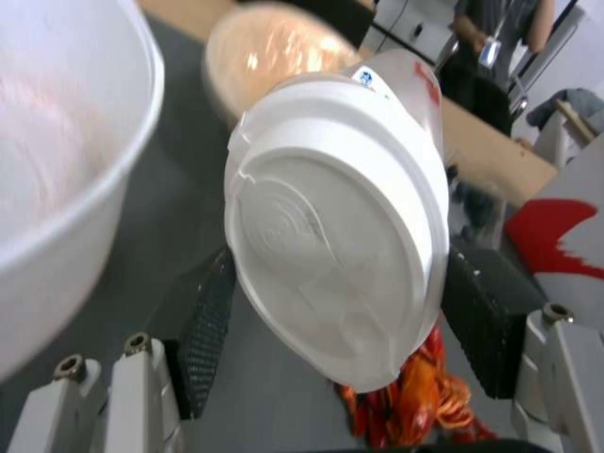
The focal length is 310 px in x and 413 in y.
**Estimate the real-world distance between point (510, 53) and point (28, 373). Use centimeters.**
Approx. 216.1 cm.

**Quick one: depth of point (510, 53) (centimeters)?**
Approx. 168.4 cm.

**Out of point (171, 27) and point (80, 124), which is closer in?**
Point (80, 124).

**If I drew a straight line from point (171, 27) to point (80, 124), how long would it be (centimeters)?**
Approx. 17.9 cm.

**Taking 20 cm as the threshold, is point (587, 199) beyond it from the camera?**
Yes.

